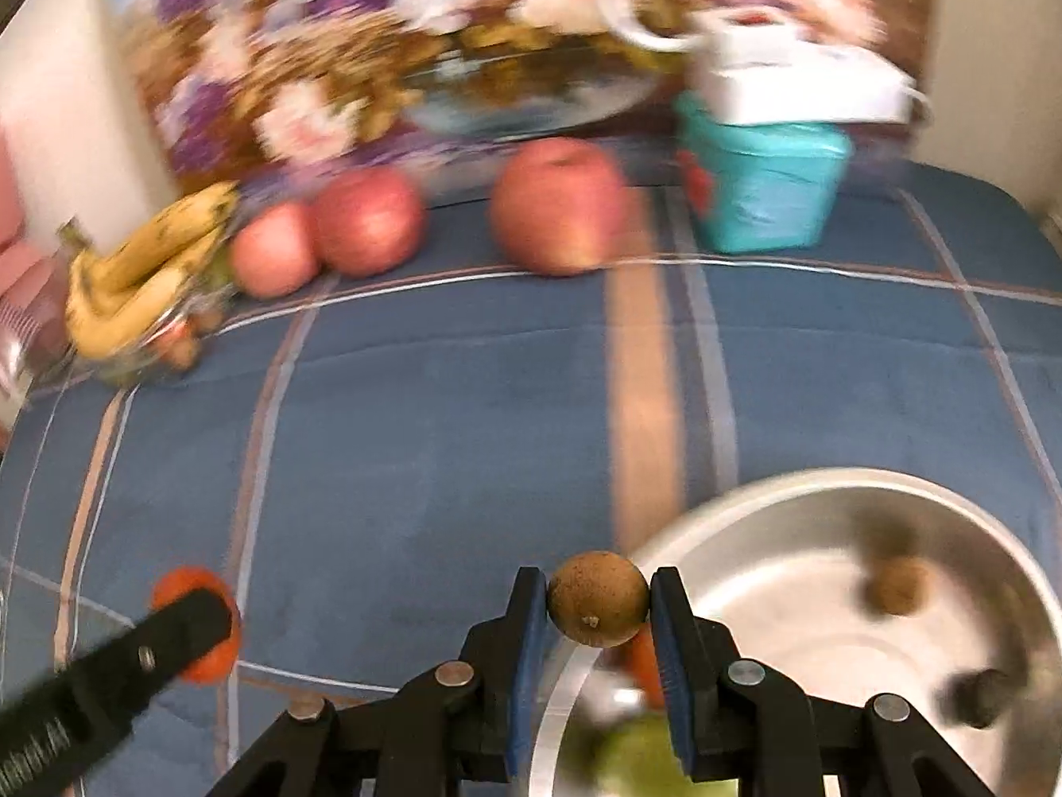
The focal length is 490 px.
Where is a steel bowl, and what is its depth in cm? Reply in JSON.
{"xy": [777, 557], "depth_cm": 17.4}
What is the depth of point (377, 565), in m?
0.19
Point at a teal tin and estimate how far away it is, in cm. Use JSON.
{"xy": [760, 188], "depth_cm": 21.3}
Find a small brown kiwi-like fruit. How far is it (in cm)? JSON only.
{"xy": [596, 597], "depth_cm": 11.2}
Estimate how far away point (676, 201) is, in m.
0.28
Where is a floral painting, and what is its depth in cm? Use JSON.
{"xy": [354, 76], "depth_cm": 21.3}
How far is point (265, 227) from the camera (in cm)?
23.9
